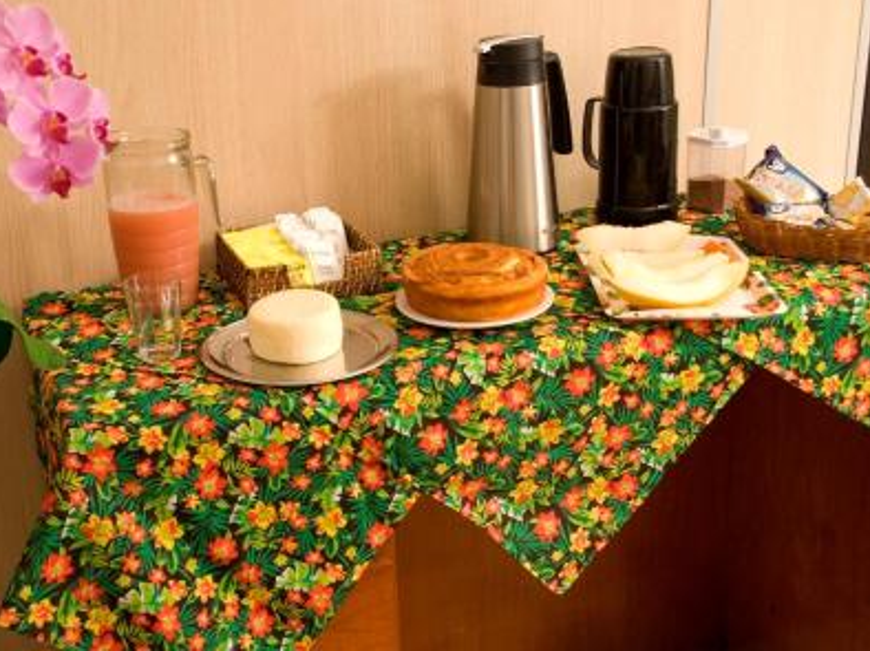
The glass pitcher located at <160, 206>: how wide, in m? Reply in plain English.
=> To fit around the glass pitcher located at <160, 206>, the fingers should spread 0.15 m.
The stainless steel thermos located at <517, 142>: how wide, in m? Reply in plain English.
=> To fit around the stainless steel thermos located at <517, 142>, the fingers should spread 0.14 m.
The black thermos located at <634, 140>: how wide, in m? Reply in plain English.
=> To fit around the black thermos located at <634, 140>, the fingers should spread 0.14 m.
The cake plate located at <332, 369>, length end to end, in m? Reply in plain English.
=> In the real world, the longest dimension of the cake plate located at <332, 369> is about 0.25 m.
